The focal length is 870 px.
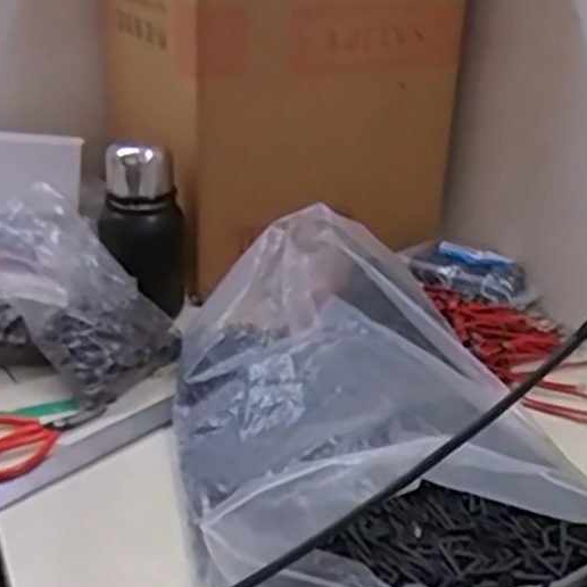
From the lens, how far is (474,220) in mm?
1007

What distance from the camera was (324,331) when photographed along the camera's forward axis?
726 millimetres

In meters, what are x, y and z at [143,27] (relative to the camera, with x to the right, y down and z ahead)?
(-0.156, -0.277, 0.894)

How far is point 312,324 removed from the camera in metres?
0.737

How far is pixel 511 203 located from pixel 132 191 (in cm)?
41.6

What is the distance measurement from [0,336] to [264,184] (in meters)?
0.316

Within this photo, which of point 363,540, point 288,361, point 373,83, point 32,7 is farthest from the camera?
point 32,7

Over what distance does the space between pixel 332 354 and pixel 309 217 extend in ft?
0.470

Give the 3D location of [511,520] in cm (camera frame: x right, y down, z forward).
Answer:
(15.2, 15.8, 61.1)

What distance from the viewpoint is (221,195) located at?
35.86 inches

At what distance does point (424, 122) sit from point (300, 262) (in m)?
0.296

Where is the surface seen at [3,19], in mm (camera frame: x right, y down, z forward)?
(-409, -387, 1216)

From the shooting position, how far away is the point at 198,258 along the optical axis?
36.81 inches

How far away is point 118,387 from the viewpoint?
75.9cm

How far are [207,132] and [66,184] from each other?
0.202 metres

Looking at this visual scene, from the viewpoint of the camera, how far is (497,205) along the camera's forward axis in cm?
97.3

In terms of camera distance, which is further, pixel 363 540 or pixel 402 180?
pixel 402 180

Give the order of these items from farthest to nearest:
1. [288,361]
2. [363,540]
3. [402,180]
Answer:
1. [402,180]
2. [288,361]
3. [363,540]

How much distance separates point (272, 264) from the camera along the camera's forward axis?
2.505ft

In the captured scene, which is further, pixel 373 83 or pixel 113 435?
pixel 373 83

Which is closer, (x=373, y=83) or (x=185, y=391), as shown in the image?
(x=185, y=391)

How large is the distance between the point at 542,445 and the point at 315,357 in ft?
0.605

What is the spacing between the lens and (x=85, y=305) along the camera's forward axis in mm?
762
